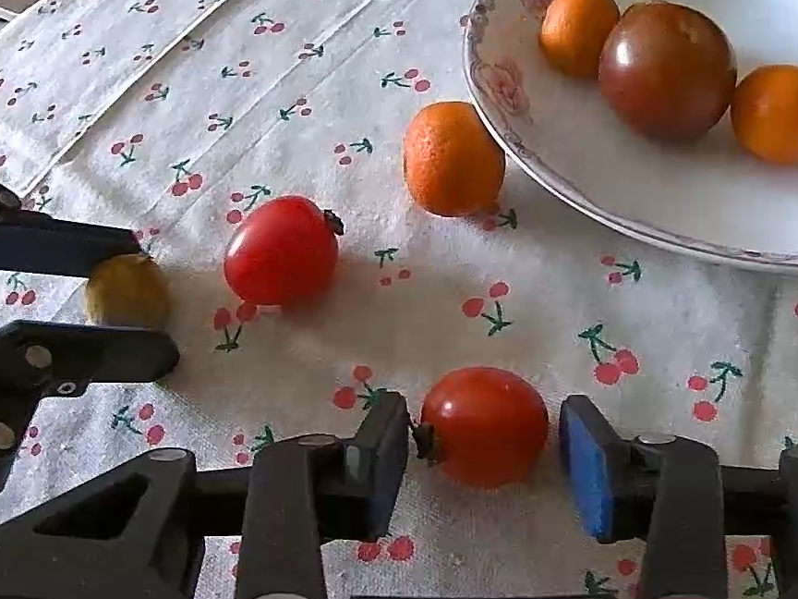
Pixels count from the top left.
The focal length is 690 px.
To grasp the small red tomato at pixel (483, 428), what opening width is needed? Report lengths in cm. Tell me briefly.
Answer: 2.7 centimeters, roughly.
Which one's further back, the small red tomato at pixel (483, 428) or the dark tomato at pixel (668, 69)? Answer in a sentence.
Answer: It's the dark tomato.
